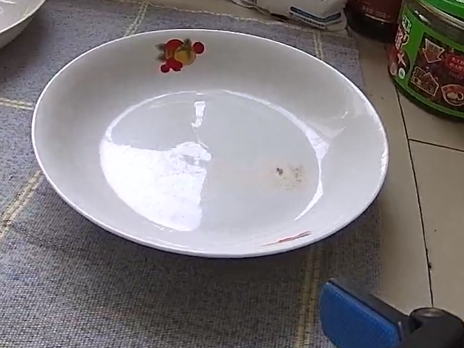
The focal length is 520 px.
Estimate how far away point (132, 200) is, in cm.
24.6
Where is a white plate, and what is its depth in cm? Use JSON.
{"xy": [225, 144], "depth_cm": 28.3}
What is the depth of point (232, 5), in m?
0.431
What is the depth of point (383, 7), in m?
0.376
